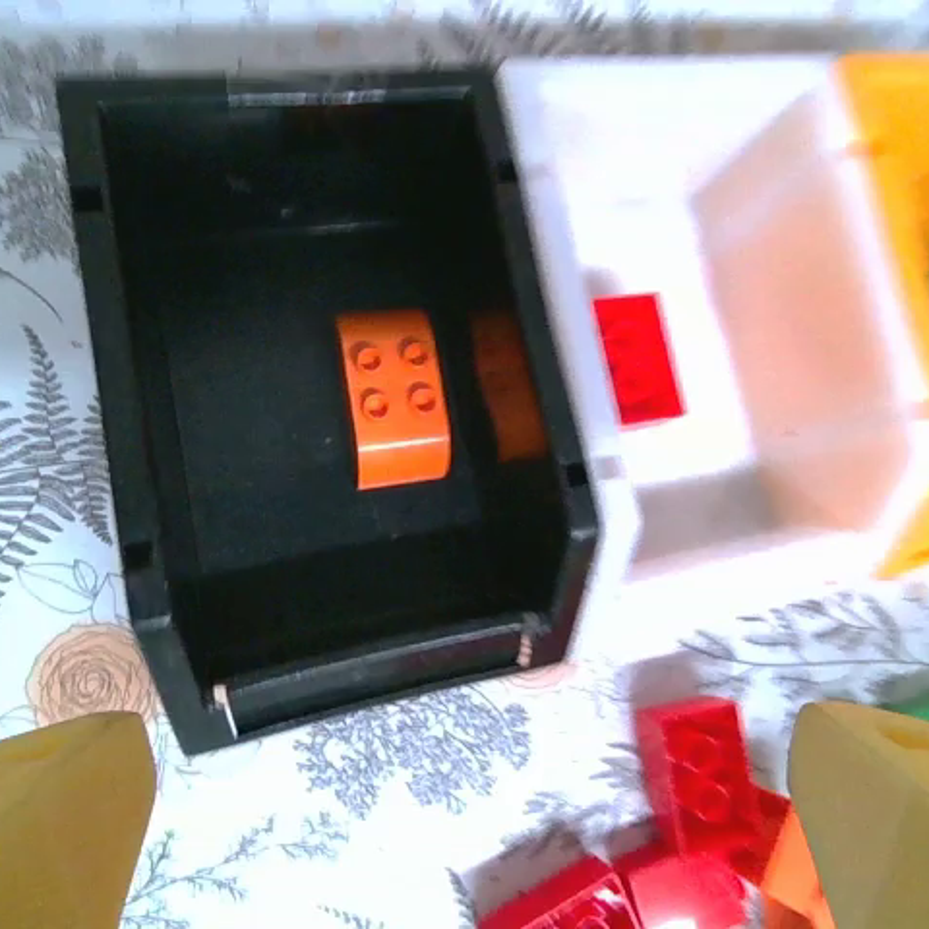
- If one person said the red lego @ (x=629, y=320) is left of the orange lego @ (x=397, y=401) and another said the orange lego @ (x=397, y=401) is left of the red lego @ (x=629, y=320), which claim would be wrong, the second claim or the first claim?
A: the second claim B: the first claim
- B
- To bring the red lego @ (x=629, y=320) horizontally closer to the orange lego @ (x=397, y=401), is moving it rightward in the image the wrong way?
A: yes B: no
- A
